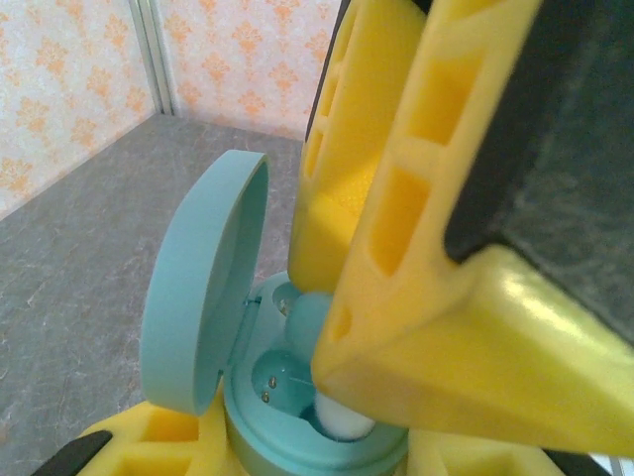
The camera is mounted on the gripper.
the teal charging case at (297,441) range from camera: 6 cm
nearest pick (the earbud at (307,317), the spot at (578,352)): The spot at (578,352)
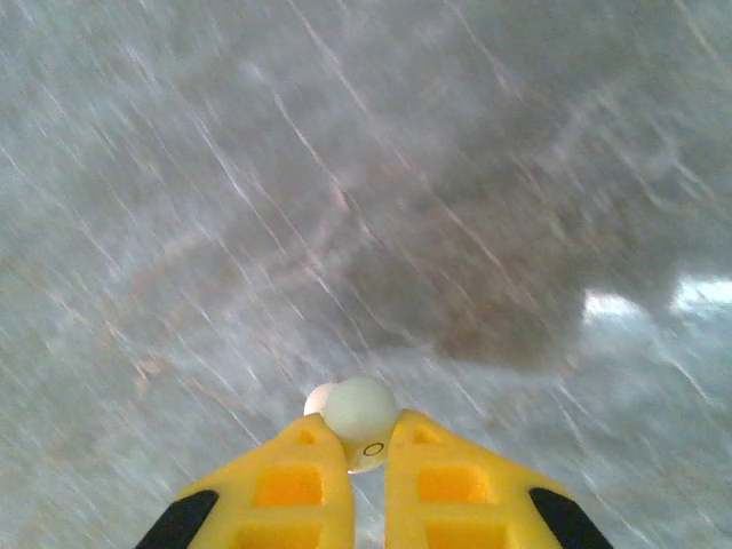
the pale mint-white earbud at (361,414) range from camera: 8 cm
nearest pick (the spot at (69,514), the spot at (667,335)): The spot at (667,335)
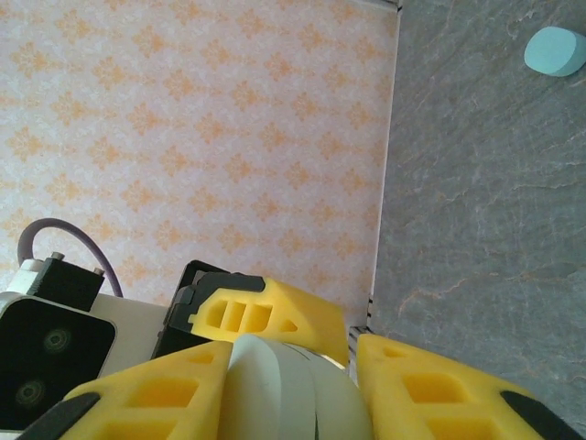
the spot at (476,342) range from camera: 45 cm
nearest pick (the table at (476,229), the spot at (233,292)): The spot at (233,292)
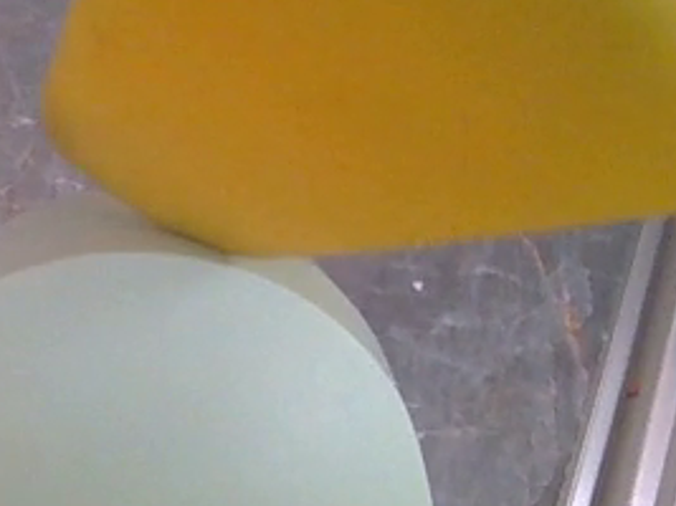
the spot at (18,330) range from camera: 6 cm
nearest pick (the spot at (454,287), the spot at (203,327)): The spot at (203,327)
